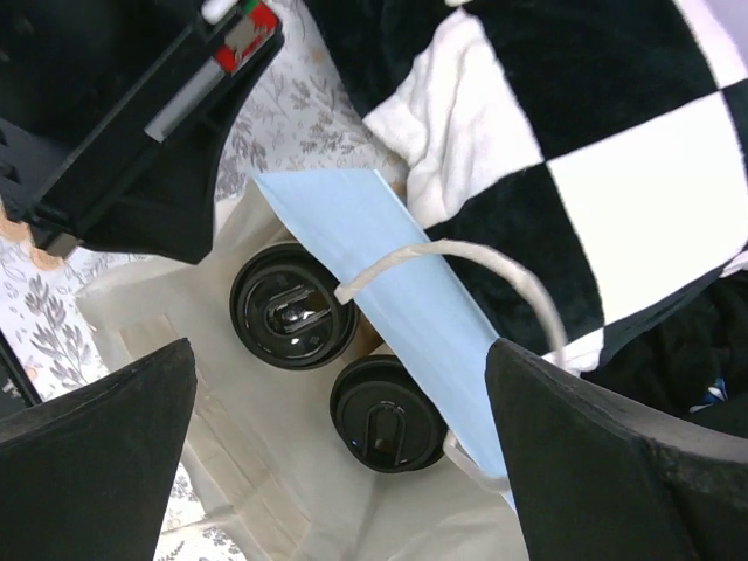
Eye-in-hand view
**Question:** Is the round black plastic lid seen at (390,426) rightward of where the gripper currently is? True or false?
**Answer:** true

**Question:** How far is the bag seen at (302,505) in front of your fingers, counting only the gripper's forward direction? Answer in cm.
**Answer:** 1.1 centimetres

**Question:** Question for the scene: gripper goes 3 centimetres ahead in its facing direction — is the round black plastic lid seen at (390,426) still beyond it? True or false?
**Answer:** true

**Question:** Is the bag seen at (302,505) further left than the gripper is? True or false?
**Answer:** true

